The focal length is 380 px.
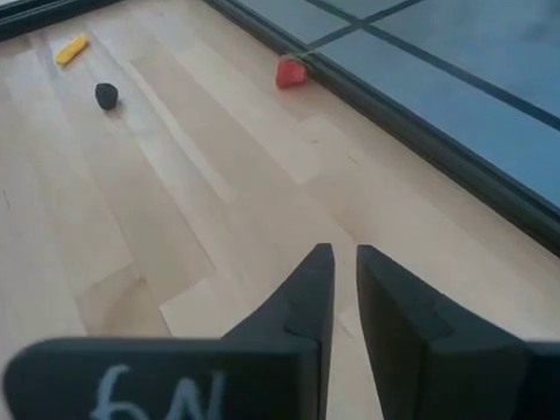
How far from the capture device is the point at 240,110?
0.403 m

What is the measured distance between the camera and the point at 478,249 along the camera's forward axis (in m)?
0.261

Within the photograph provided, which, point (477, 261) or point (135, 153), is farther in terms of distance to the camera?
point (135, 153)

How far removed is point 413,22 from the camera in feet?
6.964

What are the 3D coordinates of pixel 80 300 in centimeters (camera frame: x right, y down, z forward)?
(-14.0, 6.4, 27.9)

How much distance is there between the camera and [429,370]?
0.201ft

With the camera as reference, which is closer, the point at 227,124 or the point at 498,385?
the point at 498,385

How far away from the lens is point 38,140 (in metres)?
0.413

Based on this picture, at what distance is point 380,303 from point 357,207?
0.222m

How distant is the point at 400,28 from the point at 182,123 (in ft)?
6.816

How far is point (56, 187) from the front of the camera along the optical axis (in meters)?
0.362

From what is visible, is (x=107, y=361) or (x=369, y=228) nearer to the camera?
(x=107, y=361)

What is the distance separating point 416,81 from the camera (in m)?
1.673

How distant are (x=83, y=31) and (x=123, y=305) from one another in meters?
0.472

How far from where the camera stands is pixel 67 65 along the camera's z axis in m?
0.510

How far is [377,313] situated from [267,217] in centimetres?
22.3

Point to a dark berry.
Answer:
(106, 95)

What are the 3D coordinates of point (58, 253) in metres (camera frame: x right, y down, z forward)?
(-0.172, 0.034, 0.311)
